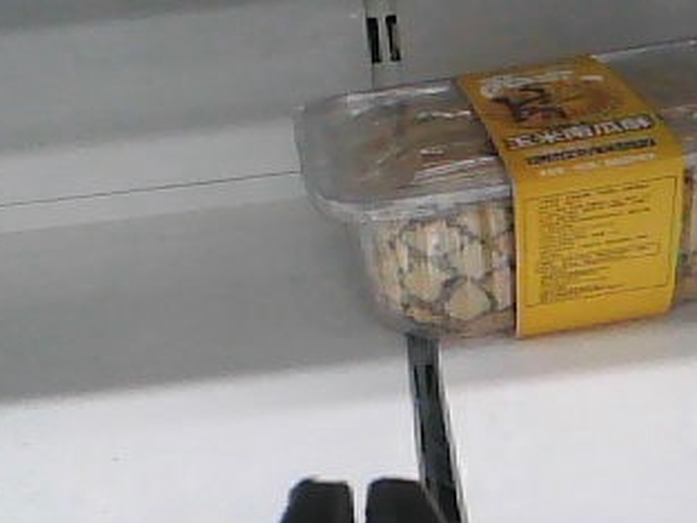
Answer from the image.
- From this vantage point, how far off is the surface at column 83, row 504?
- 0.453 meters
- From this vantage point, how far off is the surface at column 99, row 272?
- 0.638 meters
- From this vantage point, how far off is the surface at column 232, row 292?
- 0.591 meters
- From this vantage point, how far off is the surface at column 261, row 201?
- 0.700 meters
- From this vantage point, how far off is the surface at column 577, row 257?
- 0.512 meters
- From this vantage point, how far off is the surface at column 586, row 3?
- 0.685 meters
